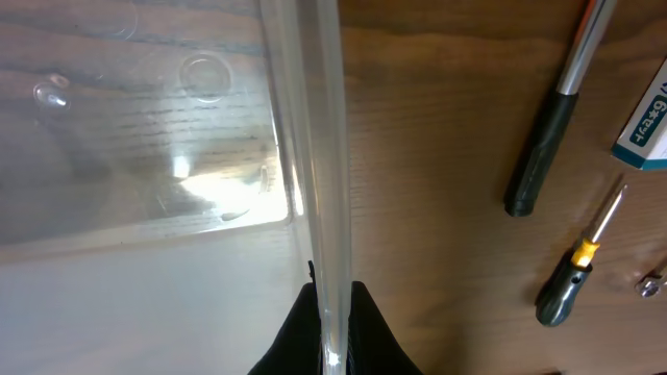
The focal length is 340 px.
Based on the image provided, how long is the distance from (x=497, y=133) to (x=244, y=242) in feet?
0.515

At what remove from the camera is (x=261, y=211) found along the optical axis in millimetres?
190

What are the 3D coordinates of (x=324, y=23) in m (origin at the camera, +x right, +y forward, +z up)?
(-0.002, 0.141, 0.068)

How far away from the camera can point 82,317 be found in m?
0.218

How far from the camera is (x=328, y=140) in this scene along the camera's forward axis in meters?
0.173

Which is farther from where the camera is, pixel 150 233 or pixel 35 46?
pixel 150 233

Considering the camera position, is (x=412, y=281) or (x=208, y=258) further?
(x=412, y=281)

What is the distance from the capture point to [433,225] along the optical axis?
0.723ft

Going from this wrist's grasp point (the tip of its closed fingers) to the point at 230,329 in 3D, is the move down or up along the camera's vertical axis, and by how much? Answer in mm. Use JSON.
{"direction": "down", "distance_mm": 73}

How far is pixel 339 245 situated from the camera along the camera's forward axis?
0.706ft

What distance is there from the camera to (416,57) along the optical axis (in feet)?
0.501

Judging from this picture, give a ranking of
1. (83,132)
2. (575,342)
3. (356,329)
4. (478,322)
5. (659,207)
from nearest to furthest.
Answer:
(356,329) → (83,132) → (659,207) → (478,322) → (575,342)

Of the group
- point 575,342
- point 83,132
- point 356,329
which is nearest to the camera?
point 356,329

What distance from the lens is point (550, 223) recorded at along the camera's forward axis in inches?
9.42

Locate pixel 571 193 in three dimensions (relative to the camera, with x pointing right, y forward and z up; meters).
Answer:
(0.161, 0.224, -0.005)

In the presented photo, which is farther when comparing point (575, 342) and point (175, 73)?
point (575, 342)

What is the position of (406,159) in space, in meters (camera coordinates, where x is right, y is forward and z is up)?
(0.042, 0.186, 0.014)

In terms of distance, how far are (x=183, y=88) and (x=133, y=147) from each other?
39mm

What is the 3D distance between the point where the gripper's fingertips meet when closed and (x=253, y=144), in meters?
0.096

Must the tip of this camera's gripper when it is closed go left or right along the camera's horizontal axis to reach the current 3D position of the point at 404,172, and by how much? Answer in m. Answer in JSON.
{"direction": "right", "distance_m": 0.042}

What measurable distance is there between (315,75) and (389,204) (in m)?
0.090

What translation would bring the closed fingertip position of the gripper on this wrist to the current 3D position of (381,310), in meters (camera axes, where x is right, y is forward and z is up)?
(0.041, 0.175, -0.065)

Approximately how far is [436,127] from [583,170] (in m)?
0.114

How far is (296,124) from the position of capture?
16.5cm

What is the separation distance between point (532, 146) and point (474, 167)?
0.032m

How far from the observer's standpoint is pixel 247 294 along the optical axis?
23.1 centimetres

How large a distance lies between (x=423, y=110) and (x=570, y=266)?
19.4 cm
